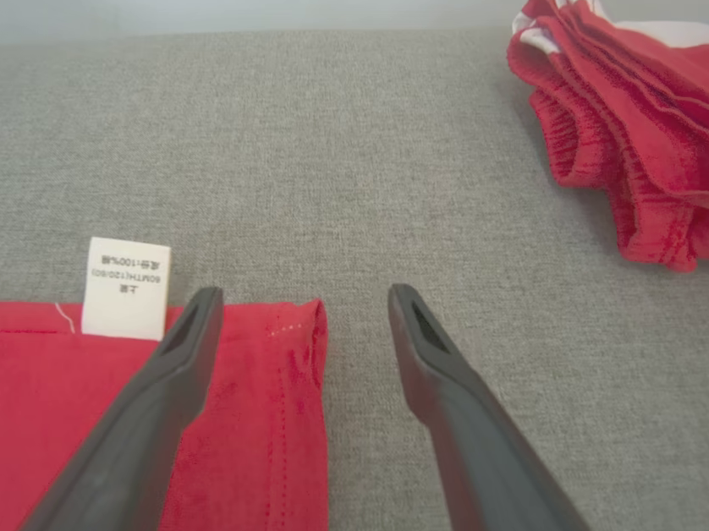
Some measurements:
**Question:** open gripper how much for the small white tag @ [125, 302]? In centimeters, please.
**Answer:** Approximately 2.6 cm.

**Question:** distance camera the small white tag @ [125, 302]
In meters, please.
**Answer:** Approximately 0.136 m.

